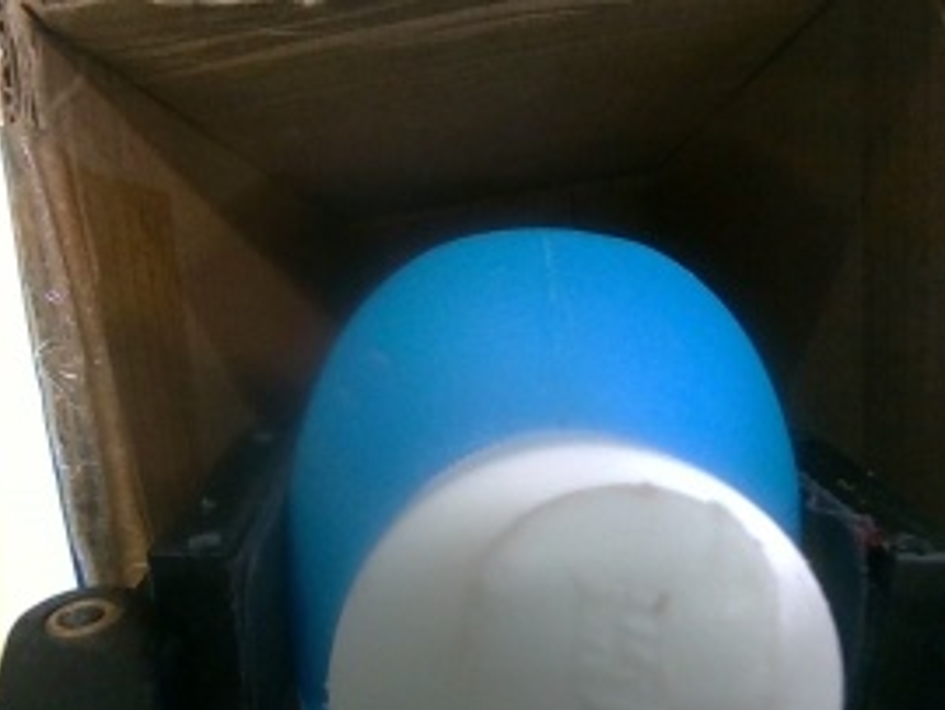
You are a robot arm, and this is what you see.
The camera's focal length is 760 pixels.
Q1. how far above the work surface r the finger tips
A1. To bring its tips level with the work surface, the hand must descend 5.2 in.

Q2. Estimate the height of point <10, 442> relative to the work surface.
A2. Relative to the work surface, the height of point <10, 442> is 0.0 in.

